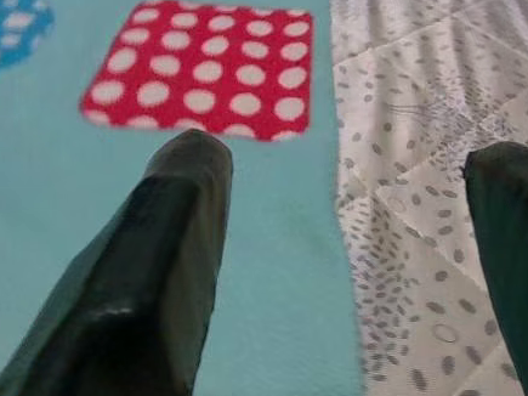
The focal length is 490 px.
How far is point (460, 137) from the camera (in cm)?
31.6
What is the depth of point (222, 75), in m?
0.324
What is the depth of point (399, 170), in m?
0.289
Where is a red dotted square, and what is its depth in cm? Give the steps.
Location: (219, 69)
Endpoints: (105, 59), (309, 77)
Apparent size = sqrt((309 - 105)^2 + (77 - 59)^2) = 205 px
Real size: about 13.4 cm
Distance from the camera = focal length * real size / apparent size = 490 * 13.4 / 205 = 32.0 cm
